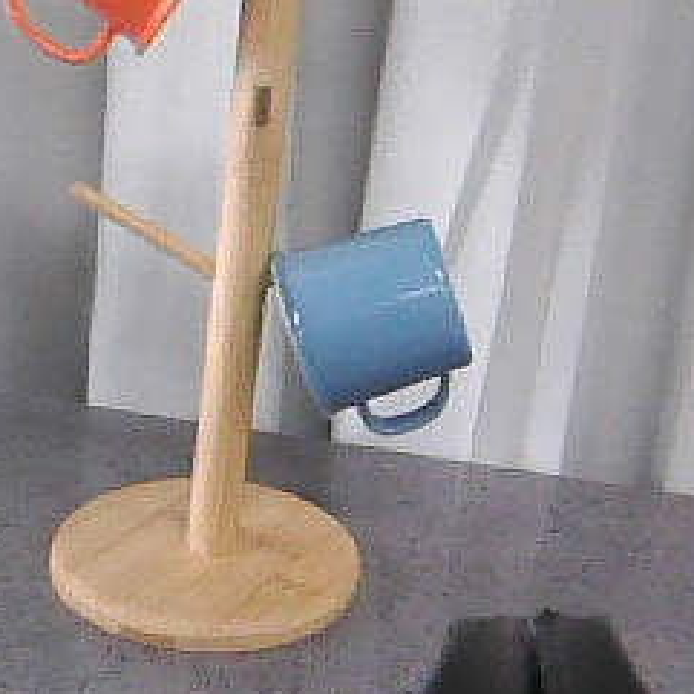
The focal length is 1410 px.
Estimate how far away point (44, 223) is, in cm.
75.1
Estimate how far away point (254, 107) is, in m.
0.537
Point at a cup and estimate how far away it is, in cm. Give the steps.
Location: (367, 303)
Edge pixels: (297, 356), (457, 307)
Size in pixels = sqrt((457 - 297)**2 + (356 - 307)**2) = 167 px
Real size ~ 6.6 cm
Distance = focal length * real size / size in pixels = 1410 * 6.6 / 167 = 55.7 cm
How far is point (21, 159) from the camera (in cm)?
73.6
